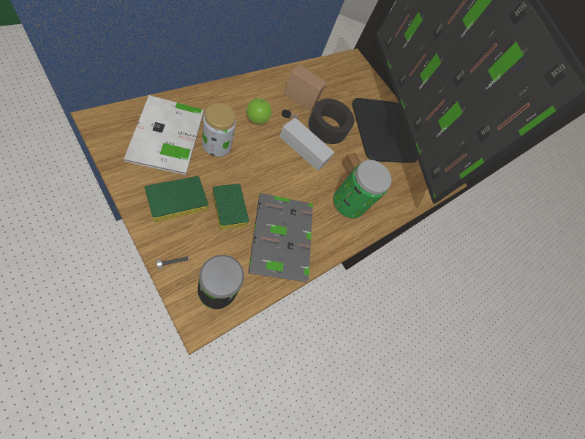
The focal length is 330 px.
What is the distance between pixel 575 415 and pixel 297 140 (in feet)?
7.009

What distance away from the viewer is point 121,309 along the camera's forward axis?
134.6cm

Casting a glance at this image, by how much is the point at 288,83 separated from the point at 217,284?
0.590 m

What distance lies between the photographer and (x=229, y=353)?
1.391m

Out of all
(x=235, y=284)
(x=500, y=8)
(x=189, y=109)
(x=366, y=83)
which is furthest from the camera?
(x=366, y=83)

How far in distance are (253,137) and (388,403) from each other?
1.350m

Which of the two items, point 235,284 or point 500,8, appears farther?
point 500,8

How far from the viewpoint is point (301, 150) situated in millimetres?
816

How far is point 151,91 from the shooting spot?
0.965 metres

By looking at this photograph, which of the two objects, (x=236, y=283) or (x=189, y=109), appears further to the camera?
(x=189, y=109)

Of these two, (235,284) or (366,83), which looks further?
(366,83)

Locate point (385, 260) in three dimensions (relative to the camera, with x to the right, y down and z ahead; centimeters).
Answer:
(51.4, 22.4, 180.1)

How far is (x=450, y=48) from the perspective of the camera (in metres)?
0.705

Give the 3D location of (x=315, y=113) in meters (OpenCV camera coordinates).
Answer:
(0.059, -0.274, 0.841)

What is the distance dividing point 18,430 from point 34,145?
1.176 meters

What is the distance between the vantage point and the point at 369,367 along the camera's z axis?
1530 mm

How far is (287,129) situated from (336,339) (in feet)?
3.614

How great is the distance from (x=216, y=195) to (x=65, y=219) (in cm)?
111.7

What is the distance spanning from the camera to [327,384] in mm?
1448

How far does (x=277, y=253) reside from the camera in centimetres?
68.8

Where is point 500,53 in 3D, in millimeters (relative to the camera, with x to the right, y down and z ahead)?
(379, -302, 595)

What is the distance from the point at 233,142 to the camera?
792mm

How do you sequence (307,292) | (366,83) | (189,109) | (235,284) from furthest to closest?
(307,292)
(366,83)
(189,109)
(235,284)
